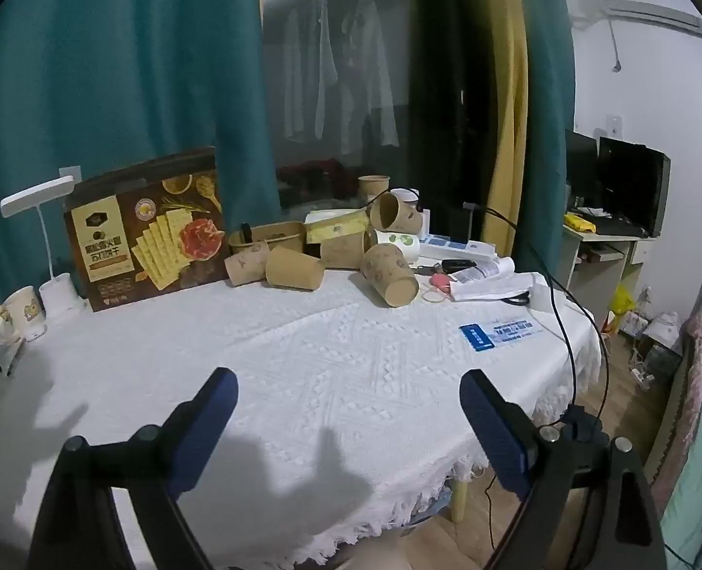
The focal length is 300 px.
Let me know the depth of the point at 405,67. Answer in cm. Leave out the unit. 105.8
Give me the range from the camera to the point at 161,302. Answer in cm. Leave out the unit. 48.1
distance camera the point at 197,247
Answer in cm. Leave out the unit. 50.7
